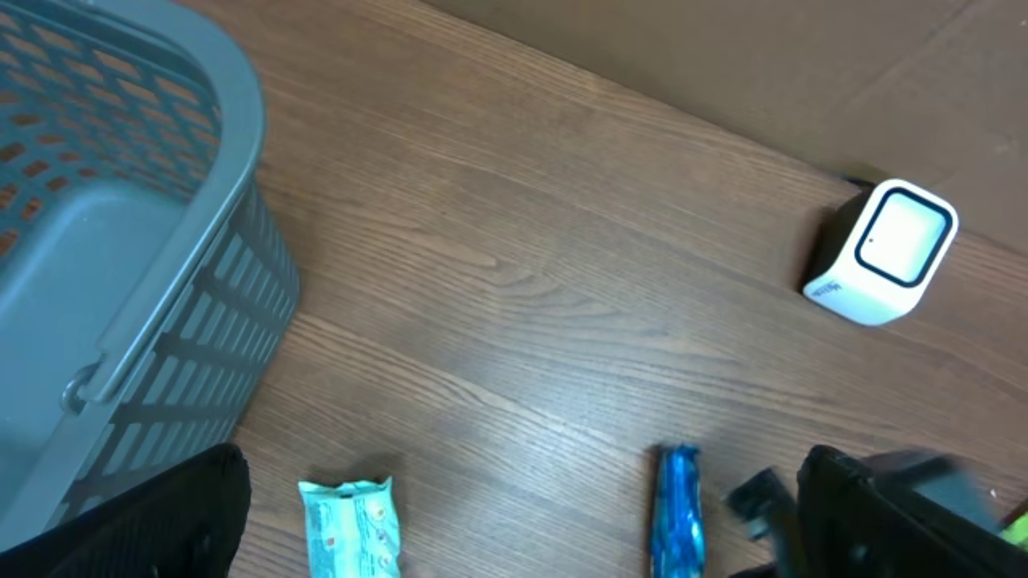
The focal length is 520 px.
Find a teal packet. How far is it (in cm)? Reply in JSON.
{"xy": [347, 511], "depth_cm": 41.1}
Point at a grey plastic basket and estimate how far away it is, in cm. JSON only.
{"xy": [151, 283], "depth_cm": 21.3}
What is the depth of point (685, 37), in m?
0.526
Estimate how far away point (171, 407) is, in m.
0.286
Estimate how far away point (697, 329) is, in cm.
52.8
